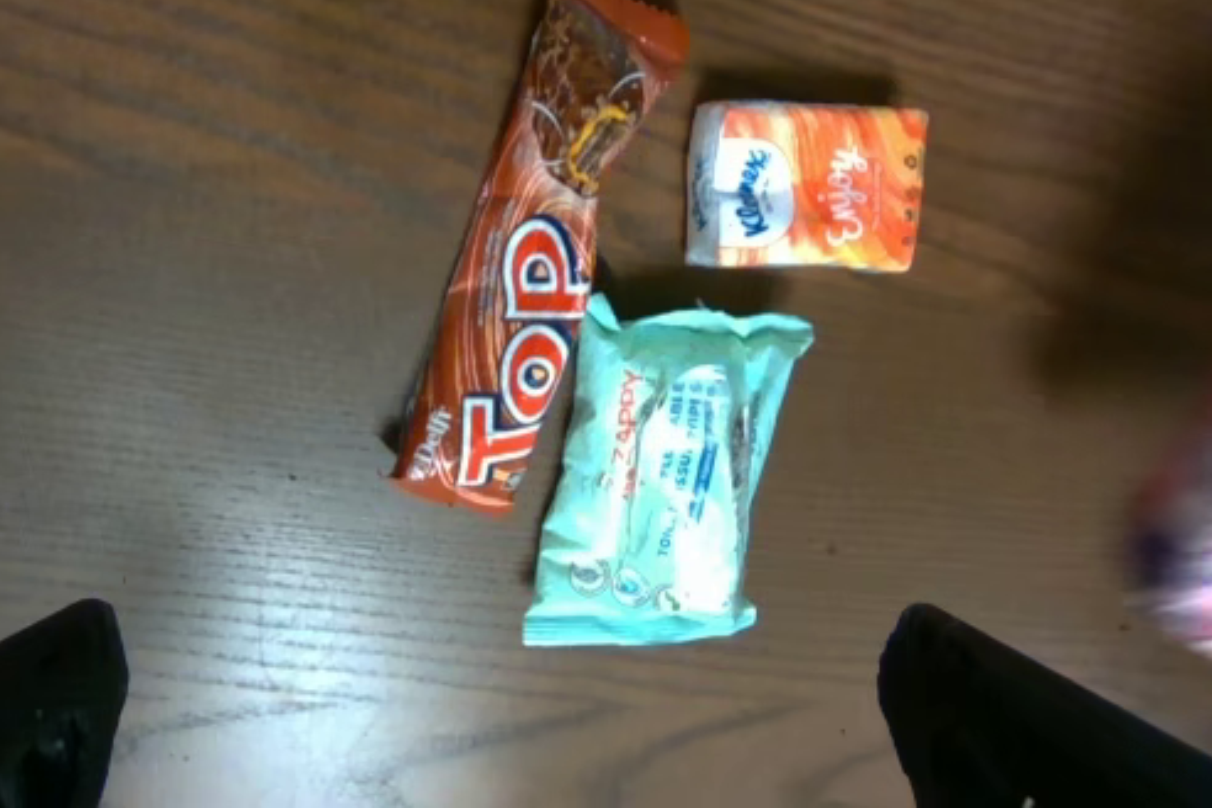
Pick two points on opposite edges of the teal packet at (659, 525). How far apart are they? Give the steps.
True span ≈ 12.2 cm
Endpoints: (636, 643), (701, 312)
Apparent span = √((701 − 636)² + (643 − 312)²) = 337 px
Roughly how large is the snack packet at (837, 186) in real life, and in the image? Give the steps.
True span ≈ 7.4 cm
Endpoints: (687, 181), (919, 190)
Apparent span = √((919 − 687)² + (190 − 181)²) = 232 px
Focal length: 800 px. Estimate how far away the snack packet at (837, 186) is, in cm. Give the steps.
Depth = focal length × true span ÷ apparent span = 800 × 7.4 ÷ 232 = 25.5 cm
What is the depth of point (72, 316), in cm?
24.6
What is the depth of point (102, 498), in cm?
26.2
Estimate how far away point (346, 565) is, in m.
0.28
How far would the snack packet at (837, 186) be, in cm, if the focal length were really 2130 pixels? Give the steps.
Depth = focal length × true span ÷ apparent span = 2130 × 7.4 ÷ 232 = 67.9 cm
